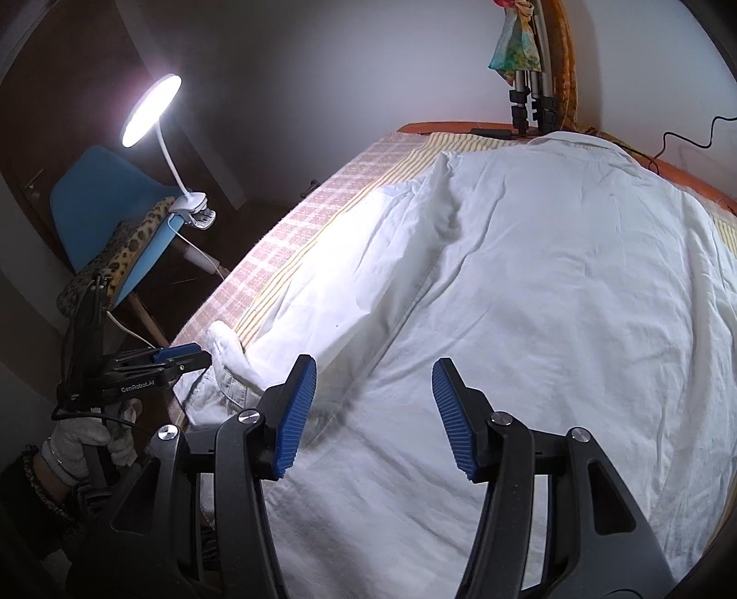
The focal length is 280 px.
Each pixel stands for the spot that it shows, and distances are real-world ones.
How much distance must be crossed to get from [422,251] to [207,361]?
24.0 cm

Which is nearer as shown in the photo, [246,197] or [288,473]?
[288,473]

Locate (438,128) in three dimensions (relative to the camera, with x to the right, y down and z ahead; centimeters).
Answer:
(13.0, -30.9, 46.1)

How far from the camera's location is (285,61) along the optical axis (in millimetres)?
553

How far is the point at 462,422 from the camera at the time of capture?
0.256 feet

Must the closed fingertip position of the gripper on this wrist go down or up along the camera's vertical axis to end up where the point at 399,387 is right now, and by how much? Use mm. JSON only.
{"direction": "down", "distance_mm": 26}

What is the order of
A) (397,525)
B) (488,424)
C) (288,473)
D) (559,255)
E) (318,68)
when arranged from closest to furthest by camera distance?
1. (488,424)
2. (397,525)
3. (288,473)
4. (559,255)
5. (318,68)

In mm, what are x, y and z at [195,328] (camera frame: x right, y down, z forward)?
(-231, 48, 323)

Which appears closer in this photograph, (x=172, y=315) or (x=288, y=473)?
(x=288, y=473)

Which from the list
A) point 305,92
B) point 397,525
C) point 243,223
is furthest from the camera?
point 243,223

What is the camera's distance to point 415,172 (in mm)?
361

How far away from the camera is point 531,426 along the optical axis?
0.13m

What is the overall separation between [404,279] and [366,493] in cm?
16.0

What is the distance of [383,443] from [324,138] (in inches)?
32.04

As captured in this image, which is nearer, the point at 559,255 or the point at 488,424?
the point at 488,424

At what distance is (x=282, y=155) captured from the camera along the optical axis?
950 millimetres

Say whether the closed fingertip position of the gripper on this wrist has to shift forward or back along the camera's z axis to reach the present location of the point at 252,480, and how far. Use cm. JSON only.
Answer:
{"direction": "back", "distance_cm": 7.7}

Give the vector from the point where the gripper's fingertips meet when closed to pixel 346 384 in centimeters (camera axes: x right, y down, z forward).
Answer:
(-1.8, 2.7, 6.0)

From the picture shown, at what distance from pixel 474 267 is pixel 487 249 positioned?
0.078ft

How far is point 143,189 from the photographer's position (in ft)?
2.03

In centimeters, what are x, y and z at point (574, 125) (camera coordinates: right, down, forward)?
(30.8, -25.1, 28.7)

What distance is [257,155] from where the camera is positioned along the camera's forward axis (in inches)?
41.35

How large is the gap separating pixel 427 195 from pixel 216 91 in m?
1.13

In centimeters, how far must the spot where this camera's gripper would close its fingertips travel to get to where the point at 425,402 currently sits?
6.0

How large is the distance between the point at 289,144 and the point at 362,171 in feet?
1.99

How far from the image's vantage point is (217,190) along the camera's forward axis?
1.34 m

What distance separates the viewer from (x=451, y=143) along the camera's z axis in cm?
37.9
